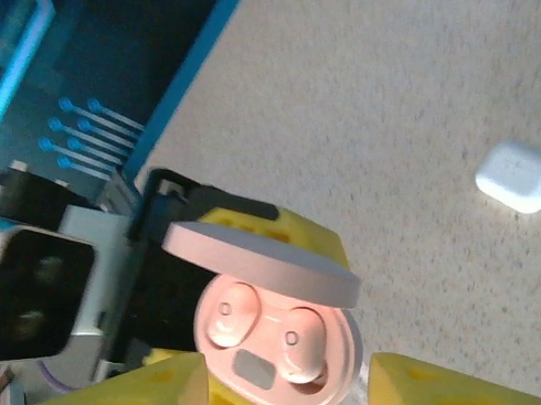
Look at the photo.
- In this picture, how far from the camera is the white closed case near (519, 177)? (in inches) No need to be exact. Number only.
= 13
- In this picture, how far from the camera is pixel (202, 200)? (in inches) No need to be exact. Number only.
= 7
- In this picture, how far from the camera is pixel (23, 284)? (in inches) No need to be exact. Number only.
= 5
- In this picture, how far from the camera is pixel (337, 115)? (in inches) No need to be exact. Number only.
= 19
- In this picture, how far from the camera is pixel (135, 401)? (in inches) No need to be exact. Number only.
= 3
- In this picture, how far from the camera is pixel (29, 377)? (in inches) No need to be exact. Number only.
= 31
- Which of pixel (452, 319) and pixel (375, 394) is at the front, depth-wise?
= pixel (375, 394)
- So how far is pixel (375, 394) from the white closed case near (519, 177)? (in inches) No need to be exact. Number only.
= 12
